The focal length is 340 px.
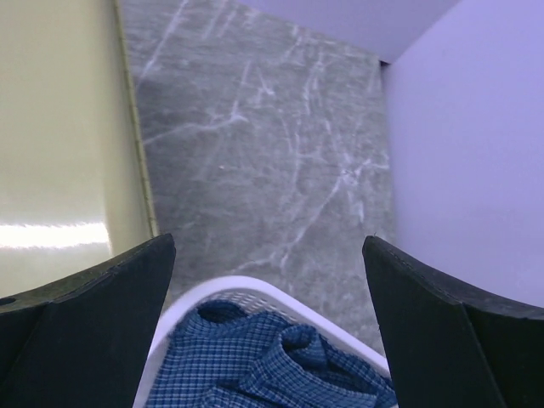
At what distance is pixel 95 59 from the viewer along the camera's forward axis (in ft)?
0.600

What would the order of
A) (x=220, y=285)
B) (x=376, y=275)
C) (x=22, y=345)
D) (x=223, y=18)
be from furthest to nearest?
(x=223, y=18) > (x=220, y=285) > (x=376, y=275) > (x=22, y=345)

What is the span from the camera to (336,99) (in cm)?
52.2

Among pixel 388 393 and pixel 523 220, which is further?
pixel 523 220

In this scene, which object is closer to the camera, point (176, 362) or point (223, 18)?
point (176, 362)

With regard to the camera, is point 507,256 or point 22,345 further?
point 507,256

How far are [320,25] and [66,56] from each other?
0.454 metres

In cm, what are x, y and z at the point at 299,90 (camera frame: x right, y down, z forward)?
(3.1, -16.6, 49.6)

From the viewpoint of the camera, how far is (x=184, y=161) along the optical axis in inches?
15.57

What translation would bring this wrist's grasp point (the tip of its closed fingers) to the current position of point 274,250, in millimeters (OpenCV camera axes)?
(0, 41, 262)

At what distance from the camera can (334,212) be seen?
18.20 inches

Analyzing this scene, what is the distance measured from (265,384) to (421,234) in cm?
30.6

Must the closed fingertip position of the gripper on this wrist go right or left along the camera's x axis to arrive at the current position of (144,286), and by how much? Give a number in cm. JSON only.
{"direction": "left", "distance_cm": 4.2}

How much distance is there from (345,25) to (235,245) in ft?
1.320

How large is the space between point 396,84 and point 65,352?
2.042 feet

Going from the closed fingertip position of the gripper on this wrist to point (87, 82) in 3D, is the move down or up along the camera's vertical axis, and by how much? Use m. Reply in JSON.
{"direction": "up", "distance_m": 0.083}

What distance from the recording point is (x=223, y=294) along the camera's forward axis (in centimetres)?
30.9

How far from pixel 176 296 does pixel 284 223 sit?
6.18 inches

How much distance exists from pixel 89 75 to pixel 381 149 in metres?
0.442

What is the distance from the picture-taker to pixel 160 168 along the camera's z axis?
1.250ft

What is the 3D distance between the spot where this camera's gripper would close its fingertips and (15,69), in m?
0.156

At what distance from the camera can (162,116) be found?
0.400 metres

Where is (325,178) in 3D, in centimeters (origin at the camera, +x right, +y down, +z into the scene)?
(6.6, -3.3, 47.2)

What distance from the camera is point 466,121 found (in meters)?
0.443

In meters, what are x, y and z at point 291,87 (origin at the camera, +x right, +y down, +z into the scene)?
(0.018, -0.168, 0.491)

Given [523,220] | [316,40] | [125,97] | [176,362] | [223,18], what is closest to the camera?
[125,97]

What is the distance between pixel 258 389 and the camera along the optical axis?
31.8cm
